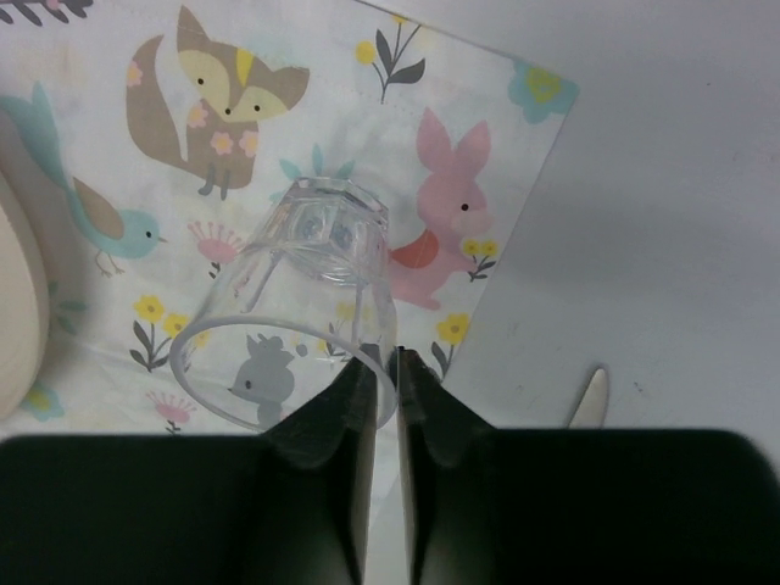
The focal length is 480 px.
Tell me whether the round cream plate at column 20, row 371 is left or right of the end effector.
left
